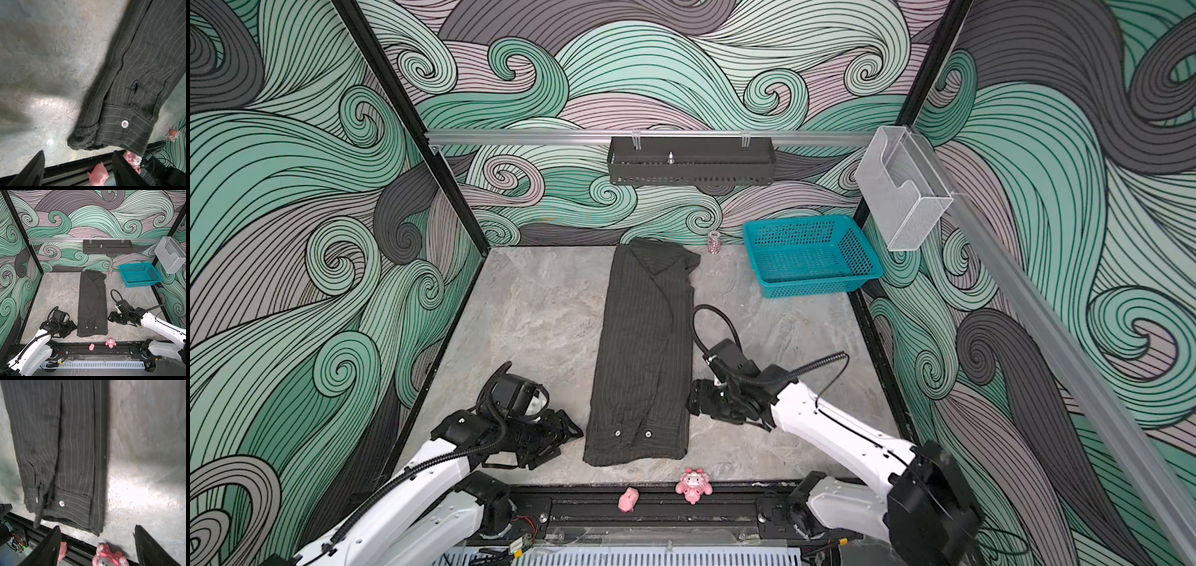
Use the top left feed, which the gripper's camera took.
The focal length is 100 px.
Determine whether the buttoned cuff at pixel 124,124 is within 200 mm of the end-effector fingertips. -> yes
